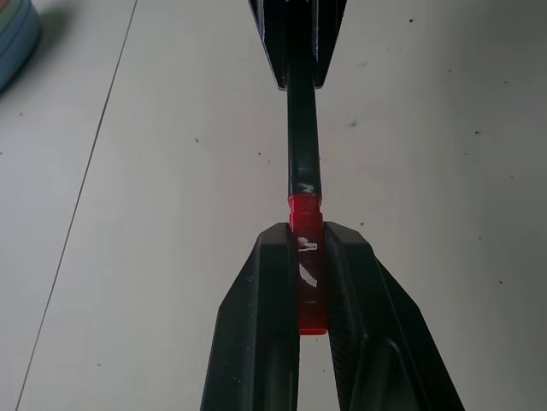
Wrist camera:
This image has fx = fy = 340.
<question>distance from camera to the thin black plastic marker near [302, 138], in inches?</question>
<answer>~3.9 inches.</answer>
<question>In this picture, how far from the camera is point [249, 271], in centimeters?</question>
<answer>~7.4 centimeters.</answer>
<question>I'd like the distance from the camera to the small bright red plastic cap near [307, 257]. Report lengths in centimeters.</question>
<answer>~8.9 centimeters.</answer>
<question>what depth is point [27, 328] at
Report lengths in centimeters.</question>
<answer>~20.2 centimeters.</answer>
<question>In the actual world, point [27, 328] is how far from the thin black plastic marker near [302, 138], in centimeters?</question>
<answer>~21.0 centimeters.</answer>
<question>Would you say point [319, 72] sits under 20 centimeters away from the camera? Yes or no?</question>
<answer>Yes.</answer>
